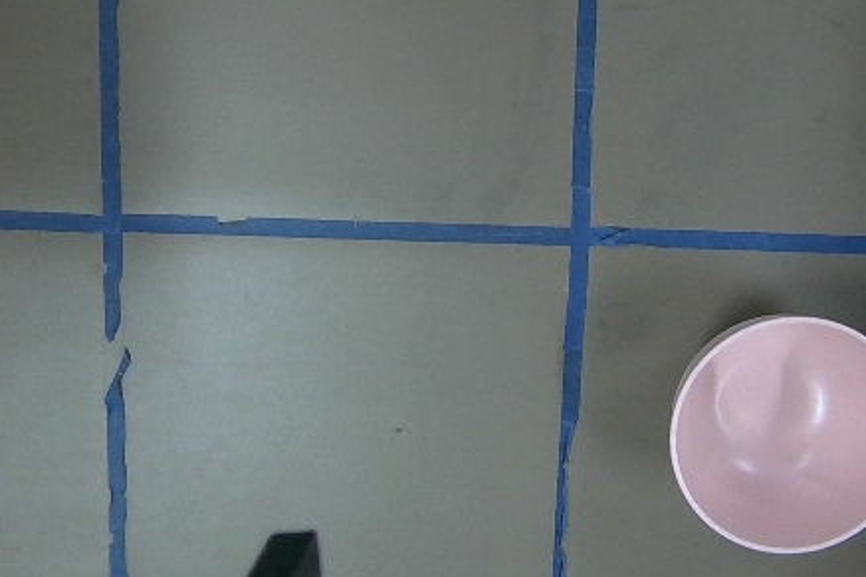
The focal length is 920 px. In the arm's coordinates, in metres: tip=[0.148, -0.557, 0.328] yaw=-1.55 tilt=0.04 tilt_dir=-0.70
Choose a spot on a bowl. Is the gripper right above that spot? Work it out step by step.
Bowl: at (793, 413)
Where the gripper would land: (538, 283)
Gap right in the picture ≈ 0.135 m
Gap up in the picture ≈ -0.074 m
Picture right, in the arm's axes = (cos(yaw), sin(yaw)) = (cos(-1.55), sin(-1.55)) = (0.021, -1.000)
Picture up, in the arm's axes = (-sin(yaw), cos(yaw)) = (1.000, 0.021)
Move = gap right × picture right + gap up × picture up = 0.135 × (0.021, -1.000) + (-0.074) × (1.000, 0.021) = (-0.071, -0.137) m
New position = tip + move = (0.148, -0.557) + (-0.071, -0.137) = (0.077, -0.694) m
Distance to move = √((-0.071)² + (-0.137)²) = 0.154 m
Lined up (within 0.02 m)? 0.154 ≥ 0.02, so no
